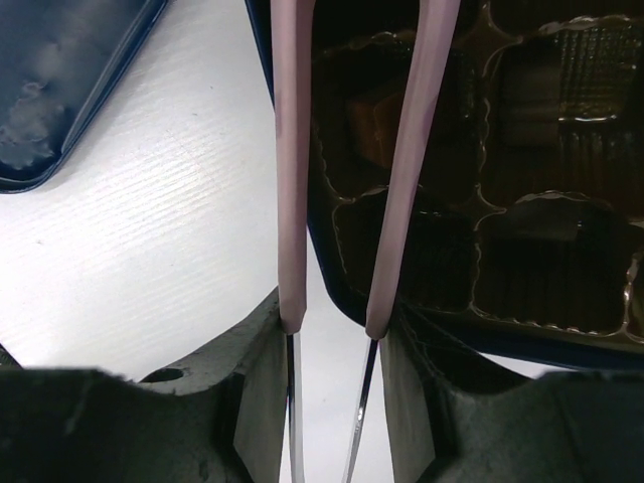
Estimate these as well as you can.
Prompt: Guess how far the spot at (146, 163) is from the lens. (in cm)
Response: 20.8

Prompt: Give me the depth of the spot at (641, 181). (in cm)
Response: 10.3

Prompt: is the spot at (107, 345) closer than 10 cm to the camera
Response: No.

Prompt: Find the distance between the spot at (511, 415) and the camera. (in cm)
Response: 4.1

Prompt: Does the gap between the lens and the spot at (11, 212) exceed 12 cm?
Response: Yes.

